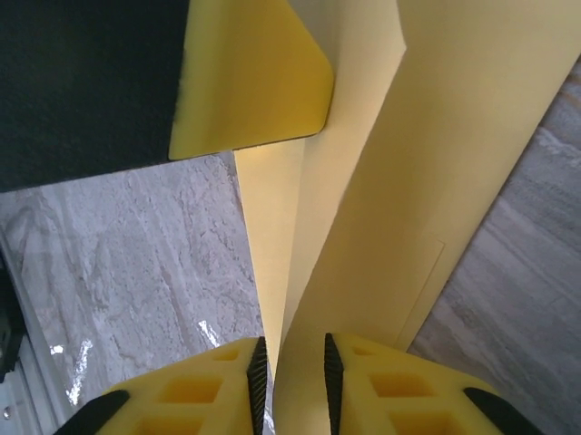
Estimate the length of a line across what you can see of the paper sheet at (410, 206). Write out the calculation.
Physical span: about 4.6 cm
Edges: (305, 146), (468, 240)
Span in pixels = sqrt((468 - 305)^2 + (240 - 146)^2) = 188 px
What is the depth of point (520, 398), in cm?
7.4
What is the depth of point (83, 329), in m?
0.21
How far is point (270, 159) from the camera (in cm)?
11.9
